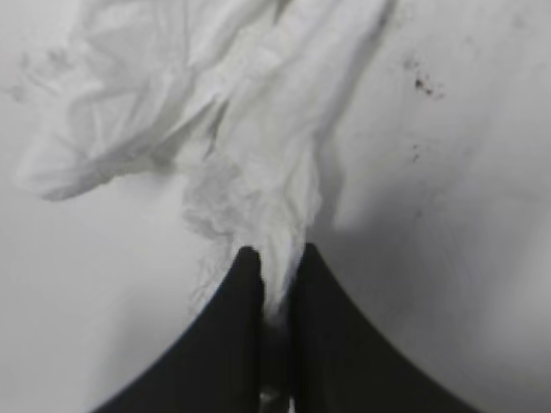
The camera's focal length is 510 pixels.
Tell me which of the surface at (247, 325) and the waste paper seen at (219, 97) is more distant from the lens.
Options: the waste paper seen at (219, 97) | the surface at (247, 325)
=> the waste paper seen at (219, 97)
Estimate the distance between the camera and the surface at (32, 334).
Options: 0.143 meters | 0.031 meters | 0.066 meters
=> 0.143 meters
Camera distance of the surface at (193, 229)?
Options: 0.127 meters | 0.064 meters | 0.494 meters | 0.251 meters
=> 0.127 meters
Which is closest to the camera between the surface at (51, 318) and the surface at (487, 140)?
Options: the surface at (487, 140) | the surface at (51, 318)
=> the surface at (487, 140)
Quick one: depth of the surface at (194, 244)?
Options: 0.062 meters | 0.129 meters
=> 0.129 meters
Please compute the straight-line distance between the surface at (259, 248) and the waste paper seen at (219, 97).
Options: 0.036 meters | 0.074 meters
=> 0.036 meters
Tell me how far into the scene the surface at (259, 248) sits, measured from the camera.
Options: 0.118 meters | 0.050 meters | 0.032 meters | 0.077 meters
=> 0.118 meters
How far is the surface at (487, 140) from the surface at (51, 318)?
Options: 0.121 meters | 0.173 meters
=> 0.121 meters
